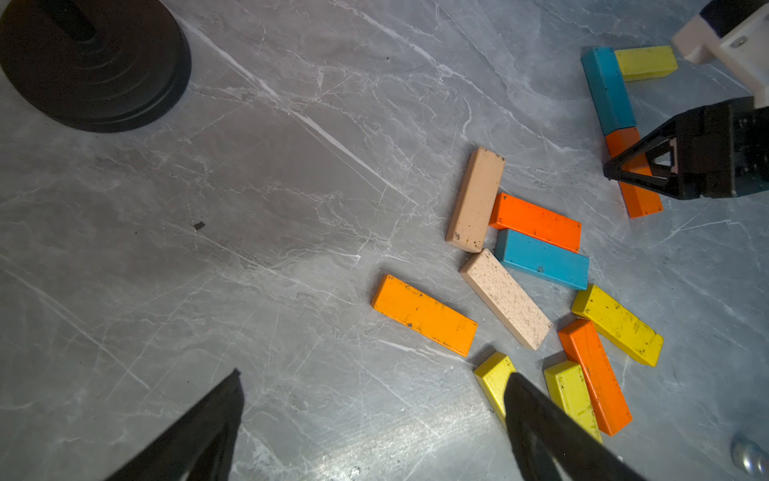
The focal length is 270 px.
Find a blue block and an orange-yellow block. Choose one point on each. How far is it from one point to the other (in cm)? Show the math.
Blue block: at (522, 253), depth: about 23.9 cm
Orange-yellow block: at (399, 301), depth: about 21.1 cm
Gap in the image plane: about 11.7 cm
Depth gap = 23.9 - 21.1 = 2.8 cm
Straight-line distance = sqrt(gap in the image plane^2 + depth gap^2) = sqrt(11.7^2 + 2.8^2) = 12.0 cm
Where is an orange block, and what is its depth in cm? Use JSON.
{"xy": [578, 336], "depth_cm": 24.0}
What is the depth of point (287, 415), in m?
0.197
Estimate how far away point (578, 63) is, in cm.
30.6
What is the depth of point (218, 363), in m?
0.193
